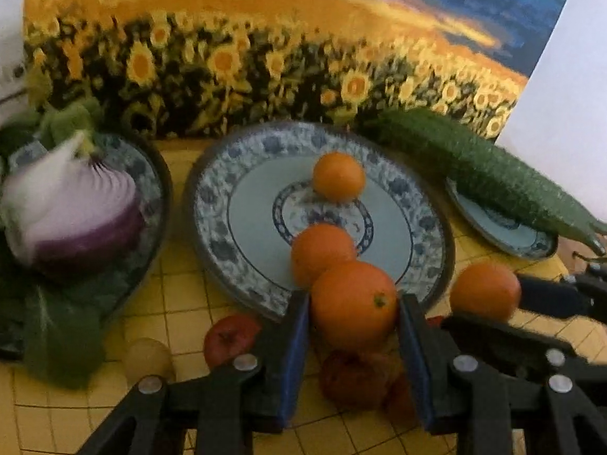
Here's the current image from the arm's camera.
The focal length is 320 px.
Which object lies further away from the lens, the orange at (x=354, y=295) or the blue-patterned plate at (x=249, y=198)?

blue-patterned plate

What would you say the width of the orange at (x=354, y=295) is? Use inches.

1.2

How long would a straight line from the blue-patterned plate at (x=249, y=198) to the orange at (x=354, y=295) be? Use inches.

4.7

